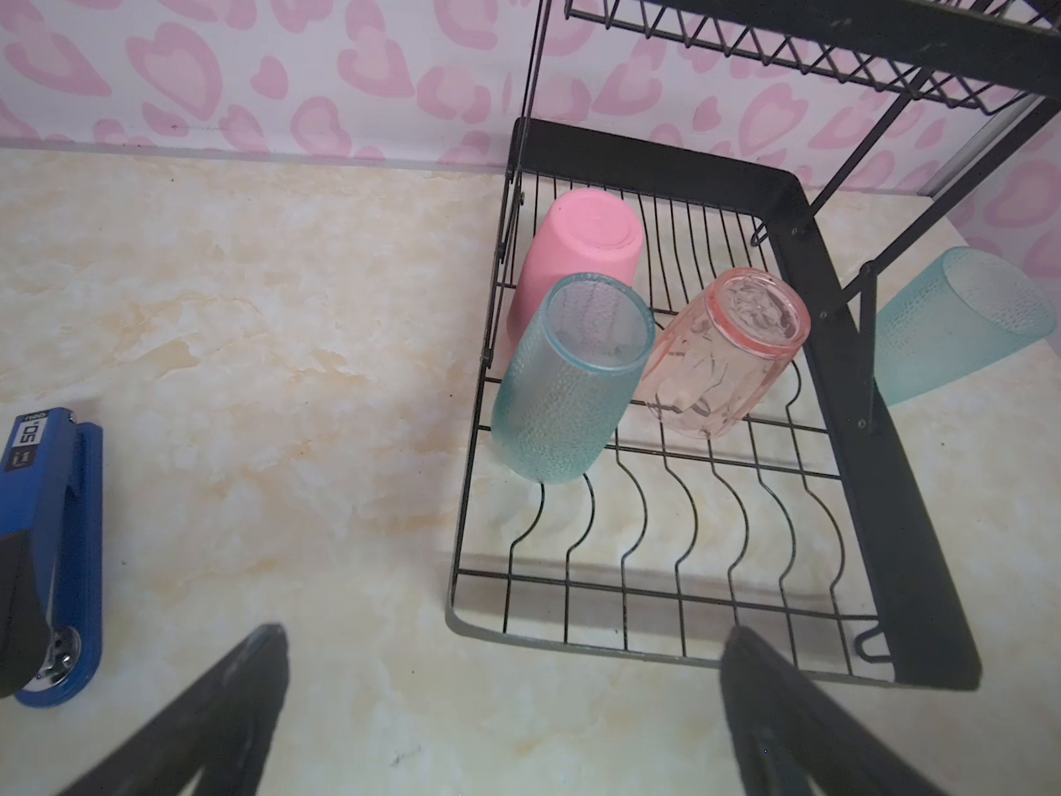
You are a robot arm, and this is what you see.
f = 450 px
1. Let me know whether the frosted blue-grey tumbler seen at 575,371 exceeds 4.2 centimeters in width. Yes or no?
yes
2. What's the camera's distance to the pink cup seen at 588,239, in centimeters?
26
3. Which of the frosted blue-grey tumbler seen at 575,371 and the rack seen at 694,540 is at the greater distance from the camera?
rack
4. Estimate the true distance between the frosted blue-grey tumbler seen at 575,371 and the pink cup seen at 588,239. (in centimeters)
9
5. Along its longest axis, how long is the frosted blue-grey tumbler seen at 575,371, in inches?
5
